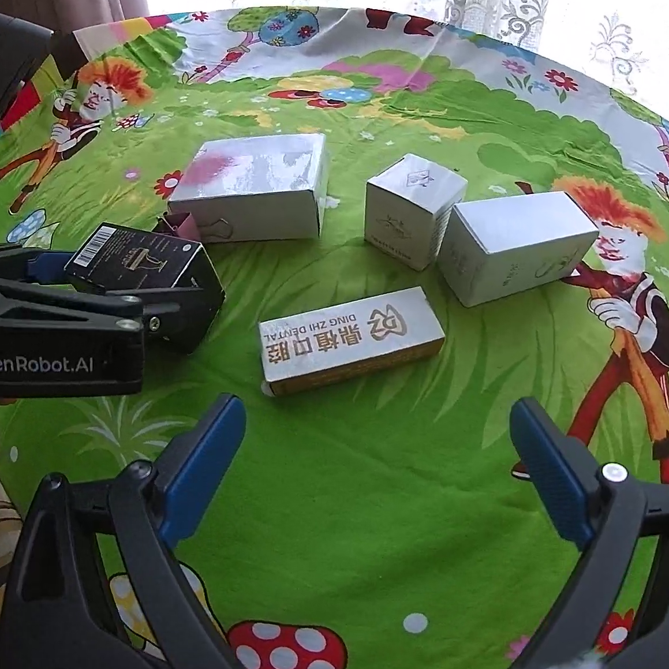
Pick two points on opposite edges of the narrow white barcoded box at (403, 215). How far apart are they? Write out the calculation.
Physical span ≈ 5.6 cm
Edge pixels: (387, 253), (428, 160)
Apparent span = √((428 - 387)² + (253 - 160)²) = 102 px
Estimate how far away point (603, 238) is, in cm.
22.4
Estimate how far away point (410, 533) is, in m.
0.117
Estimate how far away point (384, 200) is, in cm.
17.3
